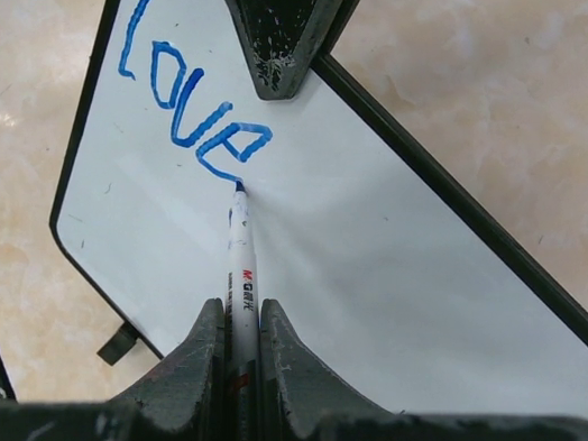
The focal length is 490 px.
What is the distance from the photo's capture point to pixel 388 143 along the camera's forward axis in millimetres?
145

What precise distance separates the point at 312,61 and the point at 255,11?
21 mm

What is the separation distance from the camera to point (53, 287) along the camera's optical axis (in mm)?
309

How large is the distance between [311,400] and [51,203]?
0.955 feet

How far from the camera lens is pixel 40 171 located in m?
0.312

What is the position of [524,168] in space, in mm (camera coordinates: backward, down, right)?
(-325, -33, 149)

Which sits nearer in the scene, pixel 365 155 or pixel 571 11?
pixel 365 155

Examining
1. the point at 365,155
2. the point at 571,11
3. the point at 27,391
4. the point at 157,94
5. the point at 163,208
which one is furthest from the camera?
the point at 571,11

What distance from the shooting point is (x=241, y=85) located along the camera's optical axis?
0.163m

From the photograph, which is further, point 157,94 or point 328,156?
point 157,94

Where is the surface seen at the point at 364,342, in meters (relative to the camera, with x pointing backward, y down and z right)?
(-0.191, 0.048, 0.027)

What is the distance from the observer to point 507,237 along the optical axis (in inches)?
5.61

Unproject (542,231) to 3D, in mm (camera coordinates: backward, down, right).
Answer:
(-324, 8, 160)

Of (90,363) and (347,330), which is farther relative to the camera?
(90,363)

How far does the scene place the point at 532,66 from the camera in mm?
329

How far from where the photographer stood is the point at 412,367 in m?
0.183

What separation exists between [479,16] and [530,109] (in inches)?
2.72

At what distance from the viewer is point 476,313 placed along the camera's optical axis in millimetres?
158

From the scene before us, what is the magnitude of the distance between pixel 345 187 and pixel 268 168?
3.0cm

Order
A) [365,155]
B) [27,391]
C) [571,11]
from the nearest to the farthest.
[365,155] < [27,391] < [571,11]

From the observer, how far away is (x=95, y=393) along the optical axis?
1.005ft

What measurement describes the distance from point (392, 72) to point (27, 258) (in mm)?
269

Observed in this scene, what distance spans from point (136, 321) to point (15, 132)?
0.501 feet
